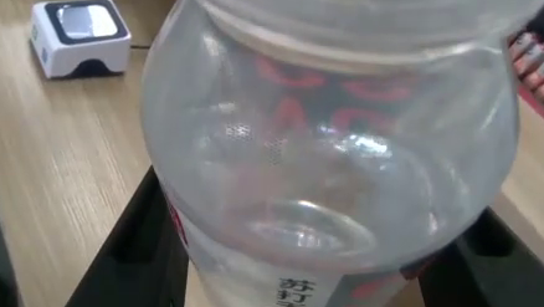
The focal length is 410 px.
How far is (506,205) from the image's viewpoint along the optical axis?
0.34 meters

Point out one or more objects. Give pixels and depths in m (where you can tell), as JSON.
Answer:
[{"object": "bottle", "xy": [333, 185]}, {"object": "scanner", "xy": [80, 37], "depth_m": 0.517}]

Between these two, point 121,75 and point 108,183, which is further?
point 121,75

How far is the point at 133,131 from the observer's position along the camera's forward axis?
0.54m

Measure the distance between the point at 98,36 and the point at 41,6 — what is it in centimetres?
8.7

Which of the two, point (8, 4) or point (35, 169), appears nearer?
point (35, 169)

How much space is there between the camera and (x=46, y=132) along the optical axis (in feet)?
1.58

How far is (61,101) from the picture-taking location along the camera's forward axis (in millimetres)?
519

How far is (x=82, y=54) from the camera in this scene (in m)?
0.52

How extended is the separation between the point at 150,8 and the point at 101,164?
0.37m

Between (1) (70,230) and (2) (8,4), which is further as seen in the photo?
(2) (8,4)

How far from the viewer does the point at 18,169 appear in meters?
0.44

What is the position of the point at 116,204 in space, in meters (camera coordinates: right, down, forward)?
(-0.182, 0.059, 0.467)

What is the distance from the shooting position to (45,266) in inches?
15.41

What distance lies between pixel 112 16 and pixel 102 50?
0.06 meters

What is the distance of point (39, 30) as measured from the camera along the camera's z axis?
1.713ft

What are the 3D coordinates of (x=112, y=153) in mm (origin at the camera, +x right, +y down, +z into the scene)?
(-203, 0, 507)

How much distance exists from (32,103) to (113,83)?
0.12 meters
